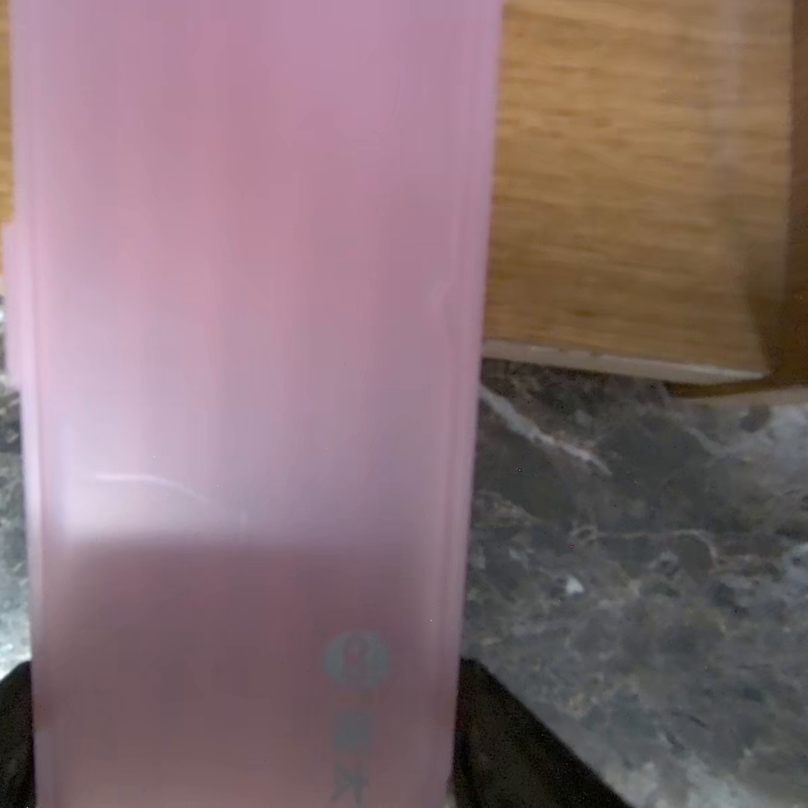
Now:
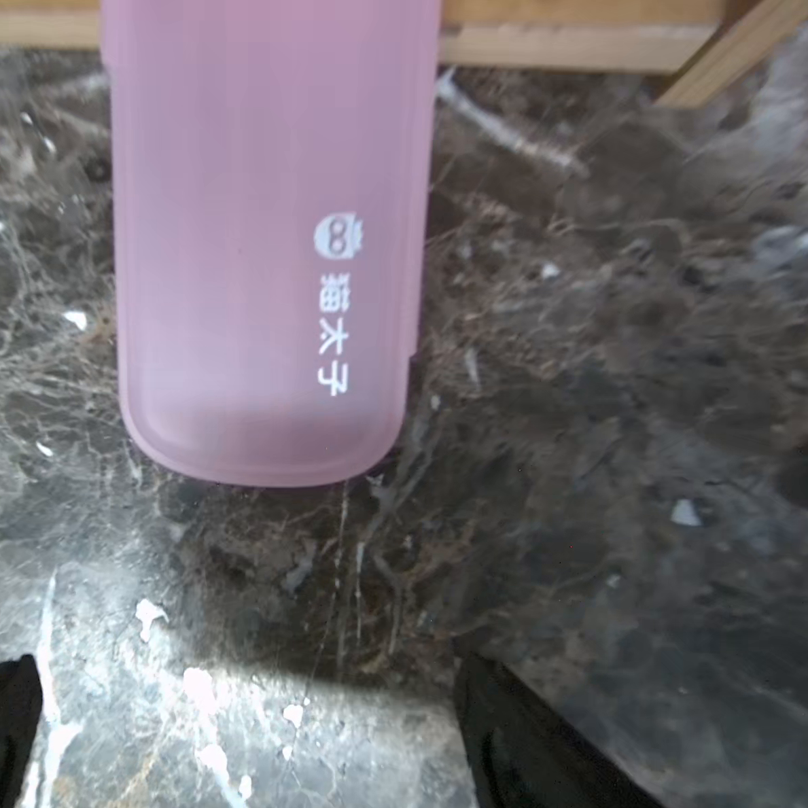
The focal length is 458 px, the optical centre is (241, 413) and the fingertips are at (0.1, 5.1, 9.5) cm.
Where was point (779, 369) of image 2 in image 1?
out of view
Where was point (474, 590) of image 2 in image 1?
out of view
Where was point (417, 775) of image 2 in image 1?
out of view
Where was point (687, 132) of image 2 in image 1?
[709, 429]
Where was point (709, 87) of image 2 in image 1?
[741, 400]
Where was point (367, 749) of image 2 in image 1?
out of view
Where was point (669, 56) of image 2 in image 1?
[706, 379]
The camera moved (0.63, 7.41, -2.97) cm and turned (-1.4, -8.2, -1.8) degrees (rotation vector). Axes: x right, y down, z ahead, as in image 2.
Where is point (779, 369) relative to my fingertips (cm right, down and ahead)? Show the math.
Match in image 1: out of view, so can't triangulate
Depth ≈ 11.5 cm
Right of the camera = (x - centre x) · depth / focal length = (779 - 241) · 11.5 / 458 = 13.5 cm
Down from the camera = (y - centre y) · depth / focal length = (369 - 413) · 11.5 / 458 = -1.1 cm
From the fingertips = (right, down, depth) - fingertips = (13.5, -1.1, 11.5) - (0.1, 5.1, 9.5) = (13.4, -6.2, 2.0) cm
Between the fingers? no
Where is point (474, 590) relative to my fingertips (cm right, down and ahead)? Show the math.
Match in image 1: out of view, so can't triangulate
Depth ≈ 12.5 cm
Right of the camera ≈ 6.4 cm
Down from the camera ≈ 4.5 cm
From the fingertips = (right, down, depth) - fingertips = (6.4, 4.5, 12.5) - (0.1, 5.1, 9.5) = (6.3, -0.6, 3.0) cm
Between the fingers? no
